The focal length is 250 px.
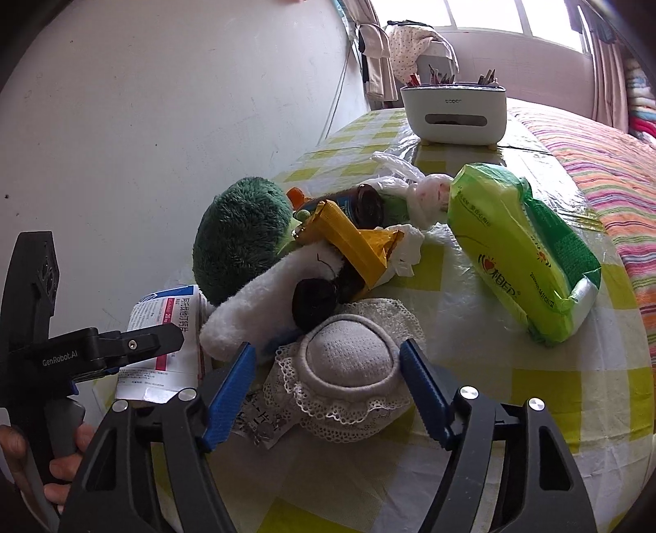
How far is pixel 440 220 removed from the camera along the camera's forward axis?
0.204 metres

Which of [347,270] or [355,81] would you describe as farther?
[355,81]

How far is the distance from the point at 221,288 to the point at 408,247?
5.26 inches

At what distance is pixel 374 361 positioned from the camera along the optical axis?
11.1 cm

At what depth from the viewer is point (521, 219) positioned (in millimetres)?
121

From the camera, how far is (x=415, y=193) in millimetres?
198

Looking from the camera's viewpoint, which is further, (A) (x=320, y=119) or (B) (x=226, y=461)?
(A) (x=320, y=119)

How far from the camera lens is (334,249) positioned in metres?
0.133

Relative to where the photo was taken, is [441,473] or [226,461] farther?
[226,461]

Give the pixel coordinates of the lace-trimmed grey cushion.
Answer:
(344, 369)

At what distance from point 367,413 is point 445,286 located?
0.391 feet

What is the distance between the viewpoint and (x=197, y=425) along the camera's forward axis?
6.1 centimetres

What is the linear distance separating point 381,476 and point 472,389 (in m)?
0.075

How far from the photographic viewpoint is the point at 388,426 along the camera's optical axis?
0.395 feet

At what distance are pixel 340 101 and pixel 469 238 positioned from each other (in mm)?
1246

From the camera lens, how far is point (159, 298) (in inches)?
8.08

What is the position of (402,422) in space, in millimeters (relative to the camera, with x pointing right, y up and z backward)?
(41, -80, -120)

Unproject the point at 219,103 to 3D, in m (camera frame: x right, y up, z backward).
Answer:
(-0.298, 0.483, -0.521)
